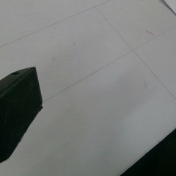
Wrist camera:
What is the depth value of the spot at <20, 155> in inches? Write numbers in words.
six inches

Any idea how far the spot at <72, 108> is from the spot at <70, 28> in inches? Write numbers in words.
four inches

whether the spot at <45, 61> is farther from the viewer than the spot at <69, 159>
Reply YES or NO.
YES

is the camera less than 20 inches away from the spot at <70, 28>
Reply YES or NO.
YES

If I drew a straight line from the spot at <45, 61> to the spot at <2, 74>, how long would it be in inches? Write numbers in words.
two inches

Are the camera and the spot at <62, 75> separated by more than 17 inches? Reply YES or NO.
NO

